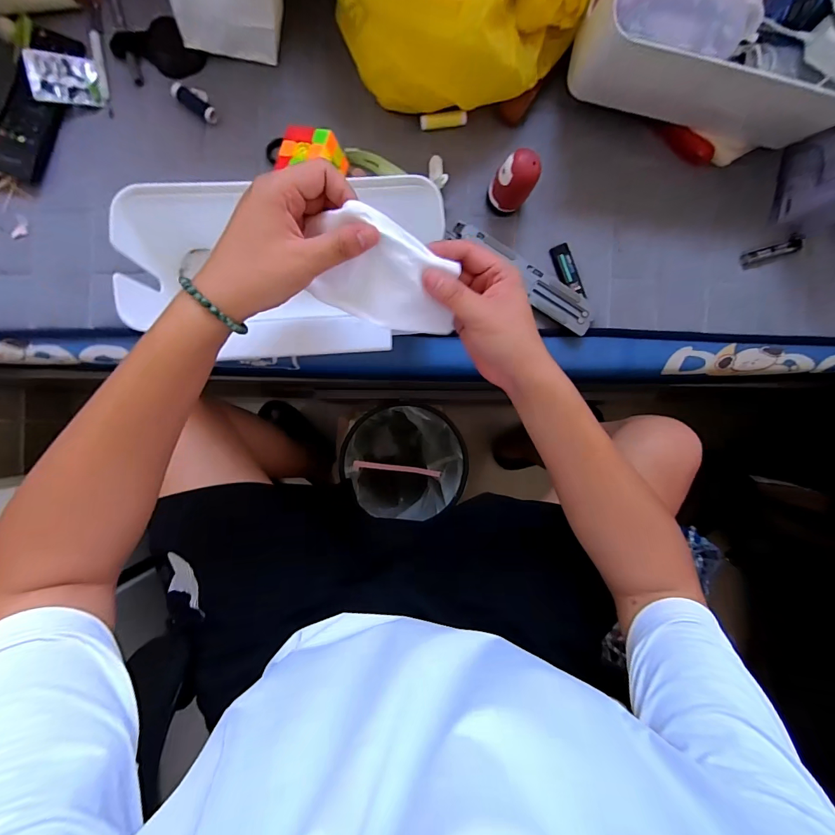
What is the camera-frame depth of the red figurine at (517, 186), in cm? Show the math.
Edges: (534, 151), (493, 212)
Physical span across the view ≈ 8.9 cm
Span in pixels = √((534 − 493)² + (212 − 151)²) = 73 px
Focal length ≈ 390 px
Distance = focal length × physical span / span in pixels = 390 × 8.9 / 73 = 47.5 cm
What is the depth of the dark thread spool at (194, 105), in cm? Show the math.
Edges: (171, 85), (217, 120)
Physical span across the view ≈ 7.2 cm
Span in pixels = √((217 − 171)² + (120 − 85)²) = 58 px
Distance = focal length × physical span / span in pixels = 390 × 7.2 / 58 = 48.4 cm
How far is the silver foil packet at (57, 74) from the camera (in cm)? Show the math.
Edges: (22, 50), (104, 106)
Physical span across the view ≈ 12.1 cm
Span in pixels = √((104 − 22)² + (106 − 50)²) = 99 px
Distance = focal length × physical span / span in pixels = 390 × 12.1 / 99 = 47.7 cm
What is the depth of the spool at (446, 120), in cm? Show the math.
Edges: (419, 124), (467, 117)
Physical span across the view ≈ 6.2 cm
Span in pixels = √((467 − 419)² + (124 − 117)²) = 49 px
Distance = focal length × physical span / span in pixels = 390 × 6.2 / 49 = 49.3 cm
